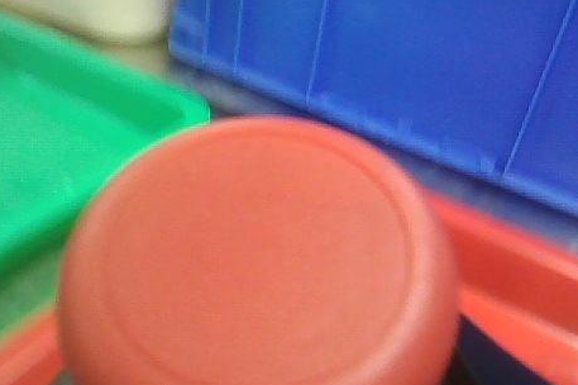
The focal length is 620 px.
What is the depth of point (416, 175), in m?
0.381
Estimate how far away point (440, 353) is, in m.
0.071
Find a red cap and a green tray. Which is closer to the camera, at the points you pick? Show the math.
Red cap: pixel (259, 298), depth ≈ 7.1 cm
Green tray: pixel (0, 123), depth ≈ 37.3 cm
Comparison: 7.1 < 37.3
Answer: red cap
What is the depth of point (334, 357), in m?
0.067
